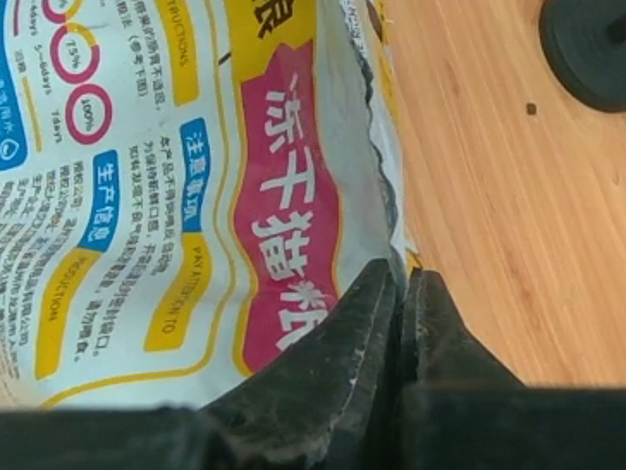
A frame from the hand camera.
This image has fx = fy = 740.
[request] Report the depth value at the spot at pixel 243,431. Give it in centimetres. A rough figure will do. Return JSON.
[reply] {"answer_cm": 8}
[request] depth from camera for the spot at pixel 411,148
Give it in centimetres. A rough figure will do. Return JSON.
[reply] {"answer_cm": 46}
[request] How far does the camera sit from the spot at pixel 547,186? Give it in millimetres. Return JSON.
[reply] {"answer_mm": 495}
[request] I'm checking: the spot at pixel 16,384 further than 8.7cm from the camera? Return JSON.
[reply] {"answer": true}
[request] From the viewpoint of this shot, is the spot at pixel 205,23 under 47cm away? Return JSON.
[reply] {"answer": true}
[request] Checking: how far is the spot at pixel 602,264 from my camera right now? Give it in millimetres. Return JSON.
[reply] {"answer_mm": 498}
